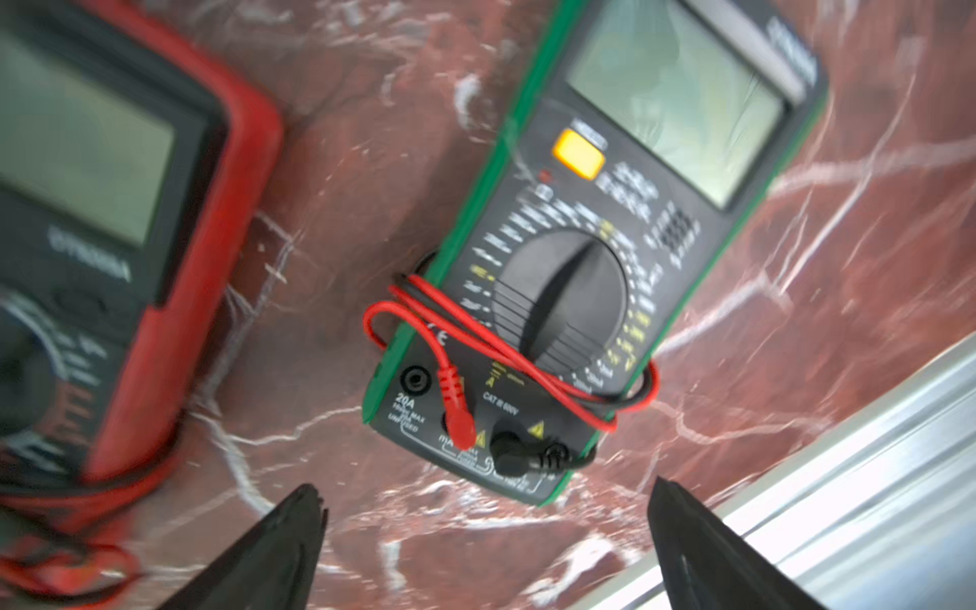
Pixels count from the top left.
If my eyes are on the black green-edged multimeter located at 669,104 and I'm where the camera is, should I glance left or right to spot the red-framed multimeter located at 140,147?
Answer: Left.
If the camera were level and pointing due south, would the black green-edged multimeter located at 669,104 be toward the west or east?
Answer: West.
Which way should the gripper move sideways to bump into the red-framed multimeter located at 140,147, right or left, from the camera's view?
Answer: Left.
